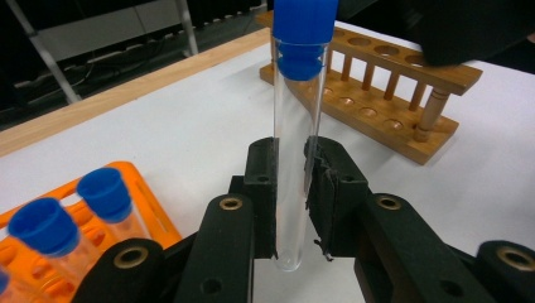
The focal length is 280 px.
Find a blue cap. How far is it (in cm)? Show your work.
Location: (101, 187)
Edges: (90, 172), (125, 216)
Size in pixels = sqrt((125 - 90)^2 + (216 - 172)^2) = 56 px
Real size: about 2.2 cm
Depth = focal length * real size / size in pixels = 280 * 2.2 / 56 = 11.0 cm
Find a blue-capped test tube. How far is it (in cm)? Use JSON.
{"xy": [303, 22], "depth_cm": 5.3}
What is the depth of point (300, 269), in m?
0.196
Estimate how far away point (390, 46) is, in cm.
25.7
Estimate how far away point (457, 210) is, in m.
0.224
